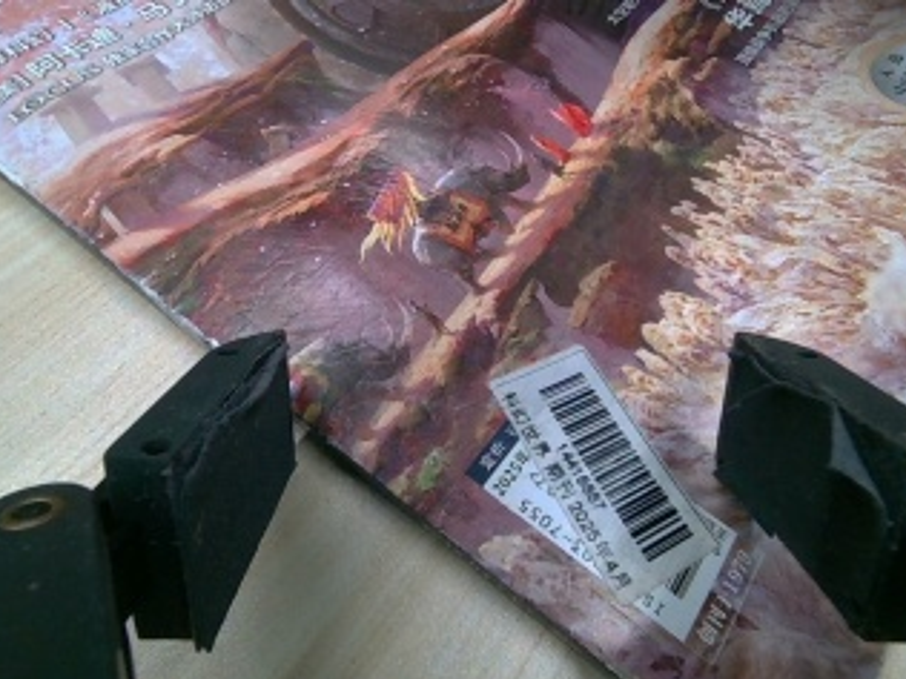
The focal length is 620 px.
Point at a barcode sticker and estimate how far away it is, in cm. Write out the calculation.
Position in the image: (640, 525)
Edges: (532, 368), (672, 578)
Size in the image = √((672 − 532)² + (578 − 368)²) = 252 px
True size ≈ 4.0 cm
Depth = focal length × true size ÷ size in the image = 620 × 4.0 ÷ 252 = 9.8 cm
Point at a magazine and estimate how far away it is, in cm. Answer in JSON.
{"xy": [471, 187], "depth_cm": 12.9}
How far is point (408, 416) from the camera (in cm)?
10.3
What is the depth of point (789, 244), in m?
0.13
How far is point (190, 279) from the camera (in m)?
0.11
